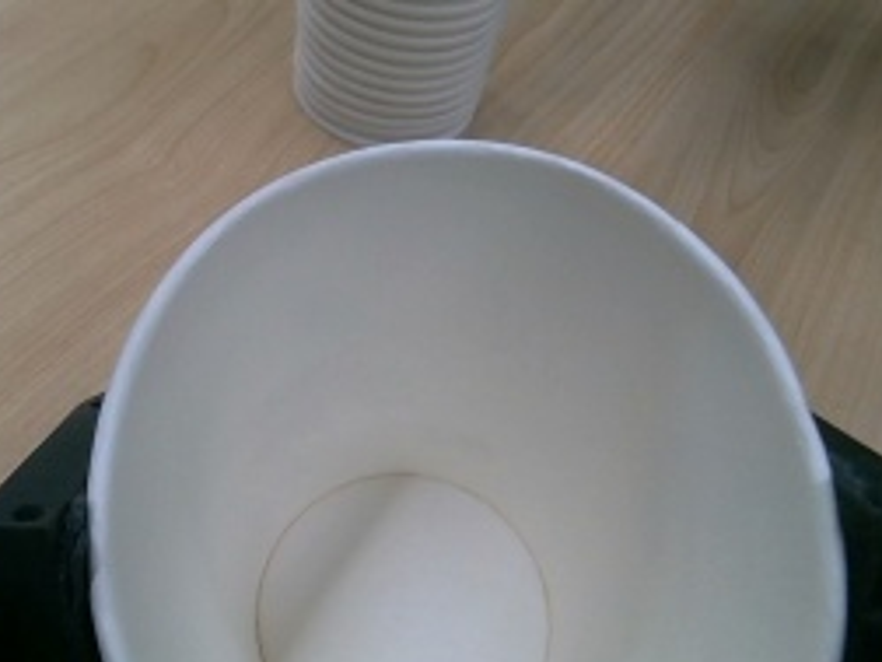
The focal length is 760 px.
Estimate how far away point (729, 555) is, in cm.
8.3
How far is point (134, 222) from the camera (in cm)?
24.8
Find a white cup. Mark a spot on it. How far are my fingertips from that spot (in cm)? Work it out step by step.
Where the fingertips would meet: pixel (418, 471), depth ≈ 11.4 cm
White cup: pixel (470, 586), depth ≈ 12.8 cm
Ahead = object depth − fingertip depth = 12.8 − 11.4 = 1.4 cm
Right of the fingertips ≈ 1.0 cm
Down from the fingertips ≈ 2.1 cm
Distance = √(ahead² + right² + down²) = √(1.4² + 1.0² + 2.1²) = 2.7 cm
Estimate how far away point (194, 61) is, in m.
0.293
